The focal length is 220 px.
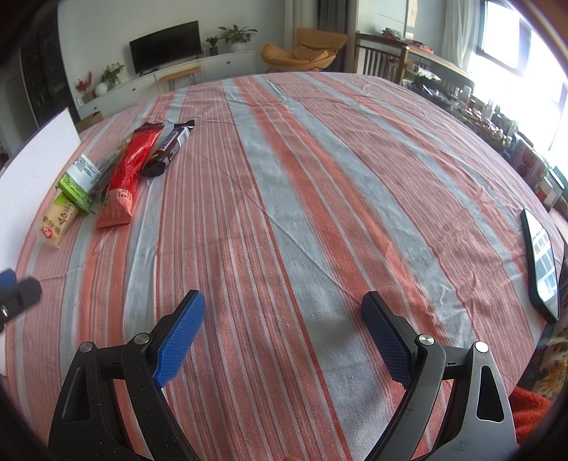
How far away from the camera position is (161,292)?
0.120 m

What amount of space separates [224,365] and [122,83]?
316.6 cm

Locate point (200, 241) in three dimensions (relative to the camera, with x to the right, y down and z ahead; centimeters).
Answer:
(-5.5, 0.5, 14.4)

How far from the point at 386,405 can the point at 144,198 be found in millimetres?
239

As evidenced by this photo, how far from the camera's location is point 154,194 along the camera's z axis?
0.579ft

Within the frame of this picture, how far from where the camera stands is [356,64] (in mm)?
1675

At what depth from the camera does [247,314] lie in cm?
11.4

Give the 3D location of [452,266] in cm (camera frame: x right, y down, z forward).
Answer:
(12.9, 2.4, 12.6)

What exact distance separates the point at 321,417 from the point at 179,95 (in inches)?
21.99

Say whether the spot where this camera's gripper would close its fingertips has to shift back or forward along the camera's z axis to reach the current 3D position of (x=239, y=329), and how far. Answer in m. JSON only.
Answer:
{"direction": "back", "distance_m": 0.021}

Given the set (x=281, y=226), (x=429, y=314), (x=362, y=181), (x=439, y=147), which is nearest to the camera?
(x=429, y=314)

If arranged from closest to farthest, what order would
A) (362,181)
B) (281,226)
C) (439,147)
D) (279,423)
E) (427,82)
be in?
(279,423) < (281,226) < (362,181) < (439,147) < (427,82)

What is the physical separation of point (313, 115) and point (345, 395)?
0.310m

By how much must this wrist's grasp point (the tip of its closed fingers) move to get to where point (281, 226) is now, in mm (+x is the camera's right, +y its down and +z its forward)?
(-1, -42, 21)

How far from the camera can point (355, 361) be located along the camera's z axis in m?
0.096

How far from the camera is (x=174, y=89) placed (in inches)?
76.16

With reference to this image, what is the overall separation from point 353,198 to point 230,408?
0.166m

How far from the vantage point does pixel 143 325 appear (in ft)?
0.348

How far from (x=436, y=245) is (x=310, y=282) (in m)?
0.105

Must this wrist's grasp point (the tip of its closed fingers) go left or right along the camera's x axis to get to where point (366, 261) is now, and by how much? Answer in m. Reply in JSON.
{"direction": "right", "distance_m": 0.053}

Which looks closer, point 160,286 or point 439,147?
point 160,286

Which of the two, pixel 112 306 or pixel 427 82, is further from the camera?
pixel 427 82

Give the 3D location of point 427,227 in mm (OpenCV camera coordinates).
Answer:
(119, -6, 149)

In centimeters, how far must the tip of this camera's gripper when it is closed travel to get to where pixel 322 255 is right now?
3.5

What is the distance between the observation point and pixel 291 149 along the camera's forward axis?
0.694 ft

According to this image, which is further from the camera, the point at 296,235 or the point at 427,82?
the point at 427,82

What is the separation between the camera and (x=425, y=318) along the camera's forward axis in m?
0.106
